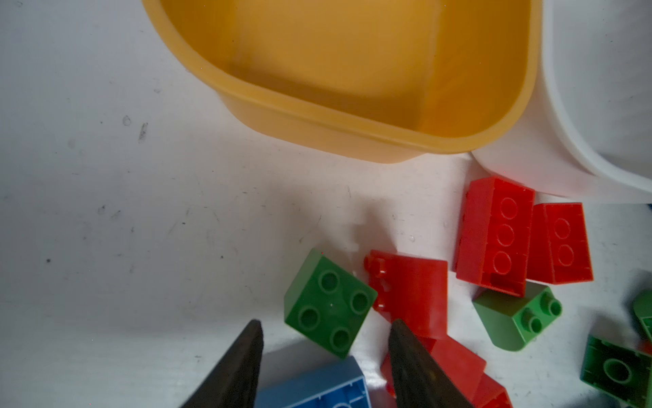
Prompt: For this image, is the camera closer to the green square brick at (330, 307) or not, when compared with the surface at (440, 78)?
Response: Yes.

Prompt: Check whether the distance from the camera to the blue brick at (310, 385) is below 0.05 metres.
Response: No.

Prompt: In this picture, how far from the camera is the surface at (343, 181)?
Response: Depth: 14.9 centimetres.

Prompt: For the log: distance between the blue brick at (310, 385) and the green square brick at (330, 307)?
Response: Around 5.0 centimetres, point to point.

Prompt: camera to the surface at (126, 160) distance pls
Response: Maybe 12.9 centimetres.

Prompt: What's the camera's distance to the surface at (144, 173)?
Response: It's about 12.9 centimetres away.

